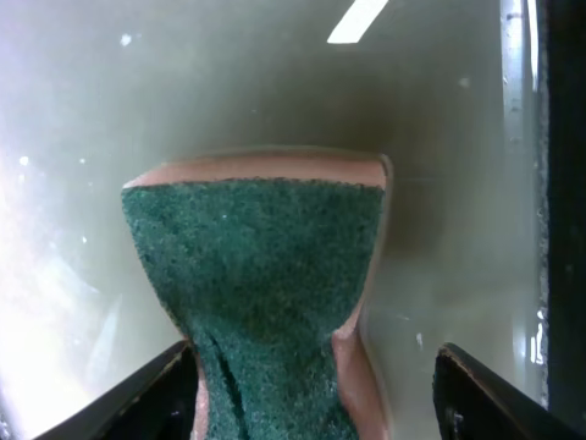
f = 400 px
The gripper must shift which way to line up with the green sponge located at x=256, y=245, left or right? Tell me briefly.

Relative to the gripper, the green sponge located at x=256, y=245 is on the left.

